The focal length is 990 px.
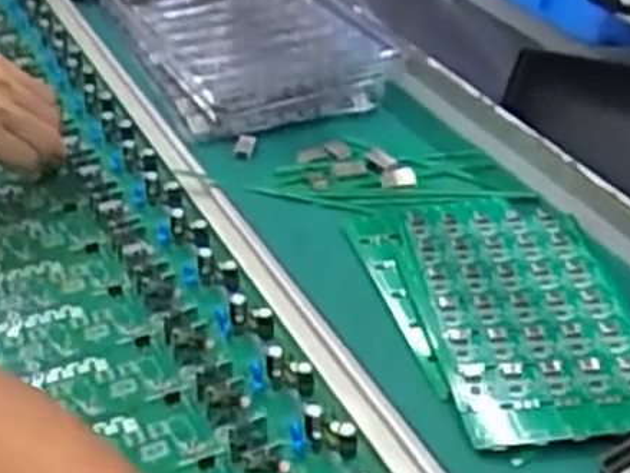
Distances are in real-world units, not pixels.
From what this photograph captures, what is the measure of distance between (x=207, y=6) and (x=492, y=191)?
12.16 inches

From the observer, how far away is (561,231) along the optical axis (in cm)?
61.1

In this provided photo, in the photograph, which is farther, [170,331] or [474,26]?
[474,26]

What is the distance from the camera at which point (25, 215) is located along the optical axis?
650 millimetres

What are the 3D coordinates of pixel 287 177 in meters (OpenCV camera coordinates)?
(-0.019, -0.041, 0.674)

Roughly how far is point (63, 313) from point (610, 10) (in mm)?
397

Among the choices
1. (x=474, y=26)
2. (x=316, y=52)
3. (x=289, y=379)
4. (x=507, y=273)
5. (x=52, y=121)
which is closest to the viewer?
(x=289, y=379)

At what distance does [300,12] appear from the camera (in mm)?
828

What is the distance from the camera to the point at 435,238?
599 mm

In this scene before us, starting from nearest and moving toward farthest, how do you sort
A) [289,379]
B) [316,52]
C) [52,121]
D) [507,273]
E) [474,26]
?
[289,379], [507,273], [52,121], [316,52], [474,26]

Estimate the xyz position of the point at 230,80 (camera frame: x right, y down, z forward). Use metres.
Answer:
(-0.064, -0.118, 0.742)

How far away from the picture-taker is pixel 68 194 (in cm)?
65.9

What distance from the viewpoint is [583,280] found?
56.9 cm

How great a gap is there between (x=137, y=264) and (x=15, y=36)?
0.358 m

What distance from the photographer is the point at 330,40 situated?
2.585ft

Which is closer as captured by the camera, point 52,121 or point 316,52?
point 52,121

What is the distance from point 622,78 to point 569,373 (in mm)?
285

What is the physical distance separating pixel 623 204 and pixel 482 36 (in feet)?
1.629

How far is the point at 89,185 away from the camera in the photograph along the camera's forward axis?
647 millimetres

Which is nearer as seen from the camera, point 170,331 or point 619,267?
point 170,331

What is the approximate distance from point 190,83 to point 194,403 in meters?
0.304

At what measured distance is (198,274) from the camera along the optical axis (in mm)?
591

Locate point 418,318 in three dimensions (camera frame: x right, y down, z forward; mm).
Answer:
(57, 45, 550)
